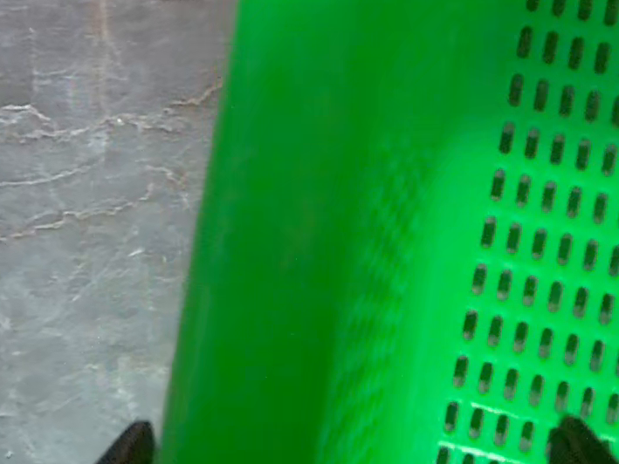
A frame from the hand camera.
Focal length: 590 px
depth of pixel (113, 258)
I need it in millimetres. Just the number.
174
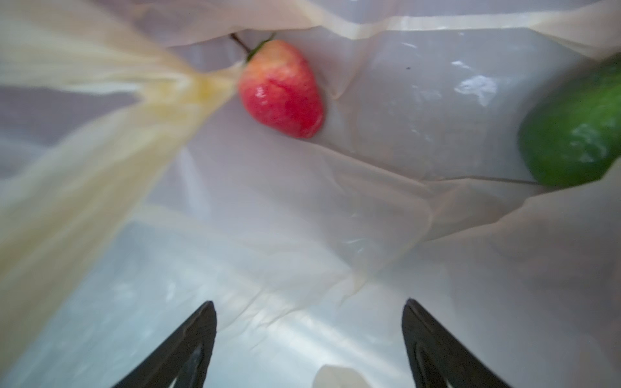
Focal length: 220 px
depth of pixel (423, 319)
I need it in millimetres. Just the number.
79
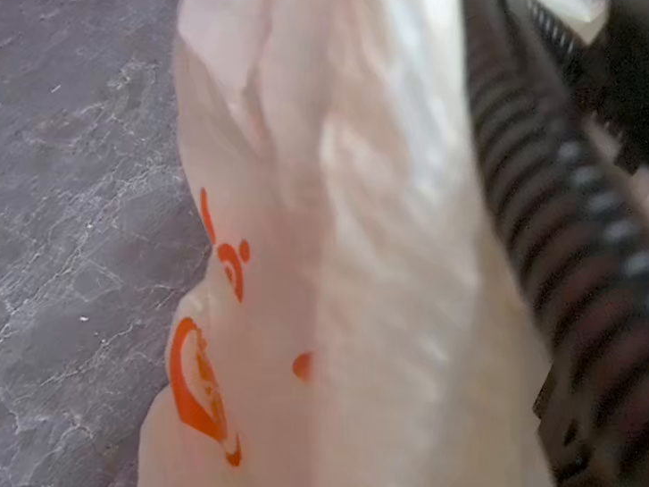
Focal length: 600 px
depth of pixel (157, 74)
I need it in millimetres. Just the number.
429
